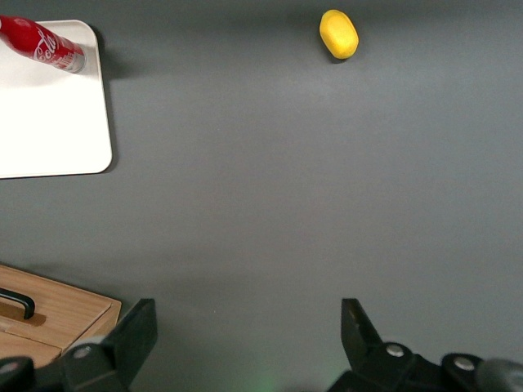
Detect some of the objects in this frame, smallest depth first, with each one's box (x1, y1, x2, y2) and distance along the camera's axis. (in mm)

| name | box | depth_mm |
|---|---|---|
| red coca-cola bottle | [0, 15, 86, 74] | 439 |
| yellow lemon | [320, 10, 359, 60] | 540 |
| wooden drawer box | [0, 265, 121, 367] | 548 |
| white tray | [0, 20, 112, 178] | 582 |

